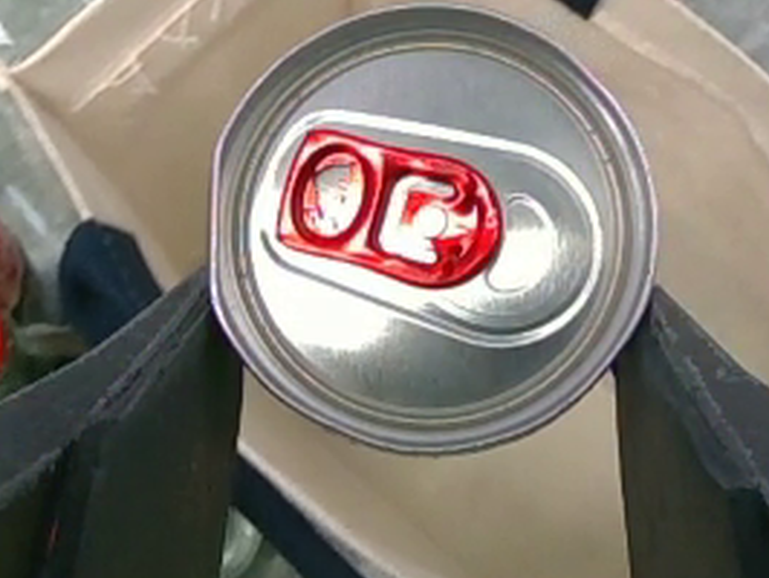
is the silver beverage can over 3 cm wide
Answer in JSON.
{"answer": true}
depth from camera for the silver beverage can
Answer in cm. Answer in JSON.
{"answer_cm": 12.9}
